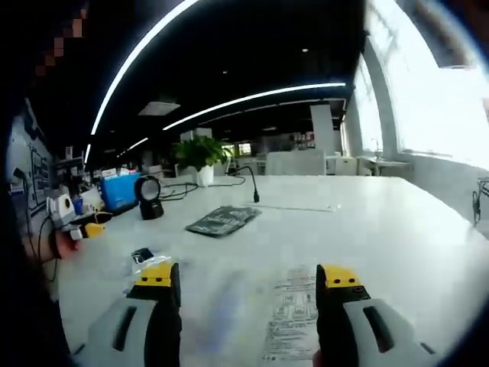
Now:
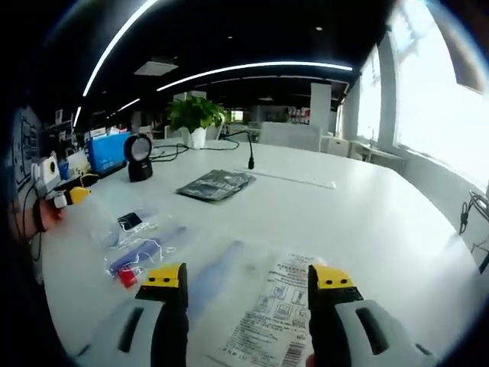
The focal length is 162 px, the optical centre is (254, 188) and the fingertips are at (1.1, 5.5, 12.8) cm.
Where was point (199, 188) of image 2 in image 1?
[207, 225]
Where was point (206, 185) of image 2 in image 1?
[213, 221]
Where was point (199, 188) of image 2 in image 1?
[206, 225]
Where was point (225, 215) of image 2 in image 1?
[231, 247]
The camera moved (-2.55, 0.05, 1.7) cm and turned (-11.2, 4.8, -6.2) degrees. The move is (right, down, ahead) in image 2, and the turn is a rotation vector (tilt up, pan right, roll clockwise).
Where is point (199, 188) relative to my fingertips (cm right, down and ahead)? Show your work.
In image 1: (207, 225)
Lens distortion: small
Without the rotation = (207, 225) rotated by (11.2, -4.8, 6.2) degrees = (191, 187)
Parallax in x = 191 − 199 = -8 px, too small to triangulate
Depth ≈ 34.4 cm
Right of the camera ≈ -12.0 cm
Down from the camera ≈ 0.0 cm
From the fingertips = (right, down, depth) − fingertips = (-12.0, 0.0, 34.4) − (1.1, 5.5, 12.8) = (-13.1, -5.5, 21.6) cm
Between the fingers? no
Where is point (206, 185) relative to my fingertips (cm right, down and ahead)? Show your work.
In image 1: (213, 221)
Lens distortion: small
Without the rotation = (213, 221) rotated by (11.2, -4.8, 6.2) degrees = (197, 184)
Parallax in x = 197 − 206 = -9 px, too small to triangulate
Depth ≈ 36.1 cm
Right of the camera ≈ -10.9 cm
Down from the camera ≈ -0.7 cm
From the fingertips = (right, down, depth) − fingertips = (-10.9, -0.7, 36.1) − (1.1, 5.5, 12.8) = (-12.0, -6.2, 23.3) cm
Between the fingers? no
